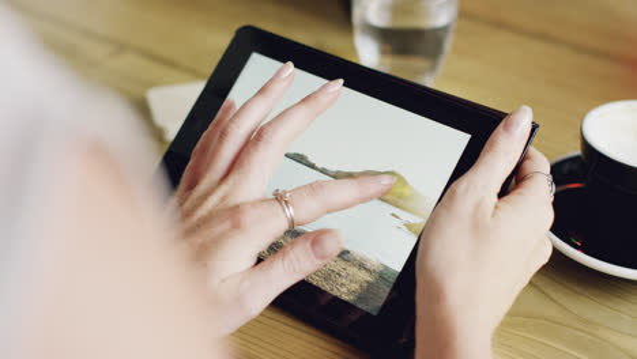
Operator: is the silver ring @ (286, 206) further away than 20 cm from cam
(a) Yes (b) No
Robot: a
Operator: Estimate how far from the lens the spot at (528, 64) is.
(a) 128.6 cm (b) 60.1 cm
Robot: b
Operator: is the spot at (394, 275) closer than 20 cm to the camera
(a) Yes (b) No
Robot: b
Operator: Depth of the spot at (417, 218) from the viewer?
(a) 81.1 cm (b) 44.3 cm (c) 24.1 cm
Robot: b
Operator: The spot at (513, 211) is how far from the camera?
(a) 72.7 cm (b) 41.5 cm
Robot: b
